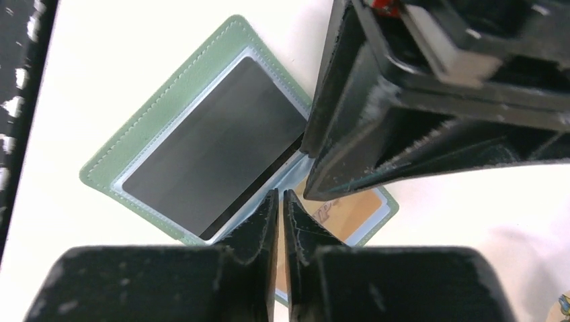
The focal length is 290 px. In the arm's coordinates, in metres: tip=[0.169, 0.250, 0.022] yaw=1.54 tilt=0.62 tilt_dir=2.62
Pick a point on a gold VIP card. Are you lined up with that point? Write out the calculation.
Gold VIP card: at (353, 215)
Going straight down, the gripper lands at: (273, 185)
Gap right in the picture ~ 0.050 m
Gap up in the picture ~ -0.025 m
Picture right, in the arm's axes = (cos(yaw), sin(yaw)) = (cos(1.54), sin(1.54)) = (0.031, 1.000)
Picture up, in the arm's axes = (-sin(yaw), cos(yaw)) = (-1.000, 0.031)
Move = gap right * picture right + gap up * picture up = 0.050 * (0.031, 1.000) + (-0.025) * (-1.000, 0.031) = (0.027, 0.049) m
New position = tip + move = (0.169, 0.250) + (0.027, 0.049) = (0.196, 0.299) m
Distance to move = sqrt(0.027**2 + 0.049**2) = 0.056 m
Lined up (within 0.02 m)? 0.056 >= 0.02, so no
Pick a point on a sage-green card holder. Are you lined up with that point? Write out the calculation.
Sage-green card holder: at (234, 50)
Going straight down, the gripper lands at: (273, 185)
Gap right in the picture ~ -0.016 m
Gap up in the picture ~ 0.070 m
Picture right, in the arm's axes = (cos(yaw), sin(yaw)) = (cos(1.54), sin(1.54)) = (0.031, 1.000)
Picture up, in the arm's axes = (-sin(yaw), cos(yaw)) = (-1.000, 0.031)
Move = gap right * picture right + gap up * picture up = -0.016 * (0.031, 1.000) + 0.070 * (-1.000, 0.031) = (-0.070, -0.014) m
New position = tip + move = (0.169, 0.250) + (-0.070, -0.014) = (0.099, 0.236) m
Distance to move = sqrt((-0.070)**2 + (-0.014)**2) = 0.071 m
Lined up (within 0.02 m)? 0.071 >= 0.02, so no
